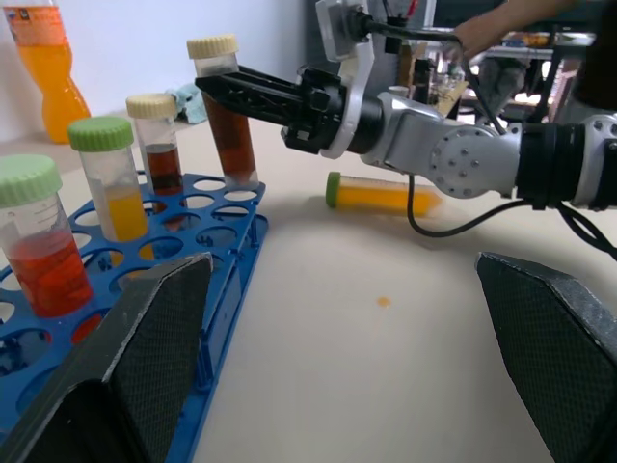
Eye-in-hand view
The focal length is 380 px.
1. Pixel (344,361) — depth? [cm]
The depth of pixel (344,361) is 22.0 centimetres.
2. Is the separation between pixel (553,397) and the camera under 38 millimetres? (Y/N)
N
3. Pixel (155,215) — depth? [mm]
The camera is separated from pixel (155,215) by 278 millimetres.
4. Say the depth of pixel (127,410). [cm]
Along the camera's viewing axis, pixel (127,410) is 5.9 centimetres out.
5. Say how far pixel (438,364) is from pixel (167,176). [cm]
The estimated distance from pixel (167,176) to pixel (438,364) is 23.6 centimetres.
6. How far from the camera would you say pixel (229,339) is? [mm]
The distance between the lens and pixel (229,339) is 230 millimetres.
